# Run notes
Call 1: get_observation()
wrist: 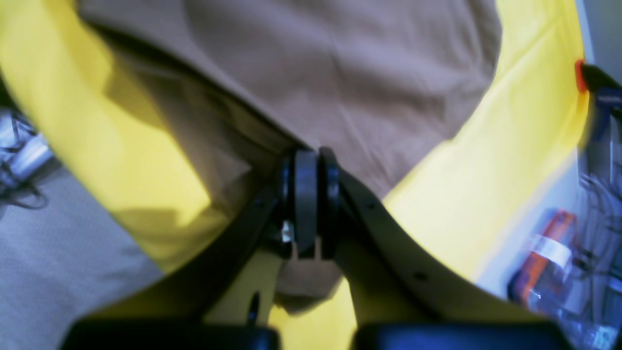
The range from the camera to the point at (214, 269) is six centimetres.
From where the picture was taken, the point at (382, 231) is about seven centimetres away.
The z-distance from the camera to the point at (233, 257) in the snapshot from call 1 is six centimetres.
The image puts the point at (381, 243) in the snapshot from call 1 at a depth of seven centimetres.
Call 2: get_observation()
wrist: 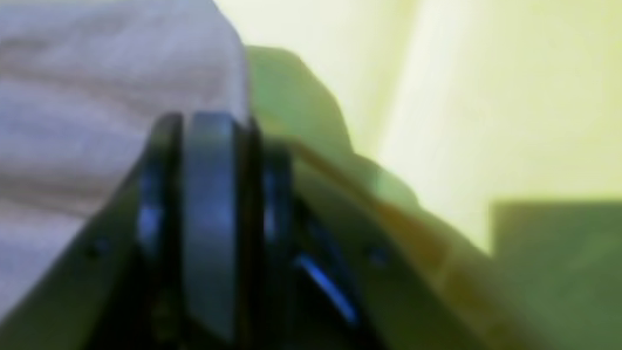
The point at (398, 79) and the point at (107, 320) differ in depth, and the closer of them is the point at (107, 320).
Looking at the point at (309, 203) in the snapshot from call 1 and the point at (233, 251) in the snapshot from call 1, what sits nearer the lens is the point at (233, 251) in the snapshot from call 1.
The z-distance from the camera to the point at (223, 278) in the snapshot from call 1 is six centimetres.
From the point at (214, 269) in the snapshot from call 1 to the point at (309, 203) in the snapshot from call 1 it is four centimetres.
